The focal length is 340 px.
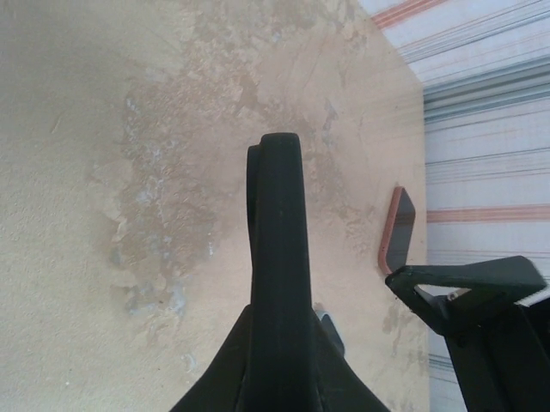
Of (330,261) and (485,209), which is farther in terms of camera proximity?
(485,209)

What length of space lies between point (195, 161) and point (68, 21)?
10.9cm

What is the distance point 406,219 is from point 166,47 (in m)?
0.450

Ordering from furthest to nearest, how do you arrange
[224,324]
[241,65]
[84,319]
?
[241,65]
[224,324]
[84,319]

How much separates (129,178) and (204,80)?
0.325ft

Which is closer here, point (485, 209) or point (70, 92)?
point (70, 92)

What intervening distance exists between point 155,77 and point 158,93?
1.1 centimetres

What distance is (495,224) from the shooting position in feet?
2.121

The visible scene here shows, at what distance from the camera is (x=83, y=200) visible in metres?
0.183

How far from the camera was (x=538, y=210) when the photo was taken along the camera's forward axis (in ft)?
1.994

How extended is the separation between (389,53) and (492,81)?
255 mm

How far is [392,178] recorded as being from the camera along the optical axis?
538 mm

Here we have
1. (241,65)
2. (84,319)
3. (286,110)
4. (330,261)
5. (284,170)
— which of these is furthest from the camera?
(330,261)

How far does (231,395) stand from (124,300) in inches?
6.52

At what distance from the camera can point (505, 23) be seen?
1.691ft

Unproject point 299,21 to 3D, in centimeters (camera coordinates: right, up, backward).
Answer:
(3.0, 19.7, -35.8)

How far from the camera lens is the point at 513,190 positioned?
25.01 inches

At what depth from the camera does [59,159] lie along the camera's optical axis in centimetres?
17.5

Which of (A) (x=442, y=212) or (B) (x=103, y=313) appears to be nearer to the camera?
(B) (x=103, y=313)

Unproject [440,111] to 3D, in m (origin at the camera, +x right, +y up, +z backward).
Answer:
(0.371, 0.204, -0.731)

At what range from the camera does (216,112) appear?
26.1cm

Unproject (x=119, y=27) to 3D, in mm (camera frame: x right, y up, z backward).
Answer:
(-94, 109, -205)

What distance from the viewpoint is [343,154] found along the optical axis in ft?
1.365
